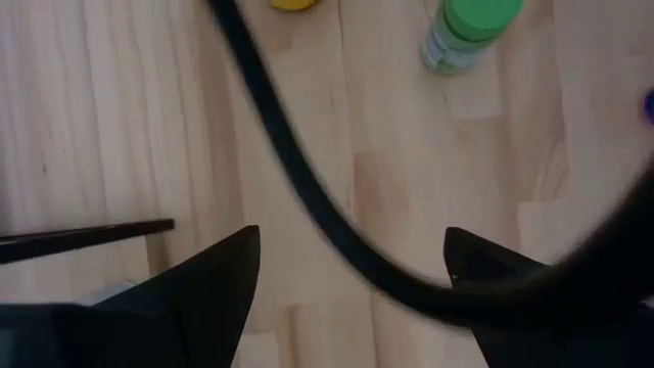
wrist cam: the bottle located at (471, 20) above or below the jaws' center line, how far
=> up 83 millimetres
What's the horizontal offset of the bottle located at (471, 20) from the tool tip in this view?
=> right 79 millimetres
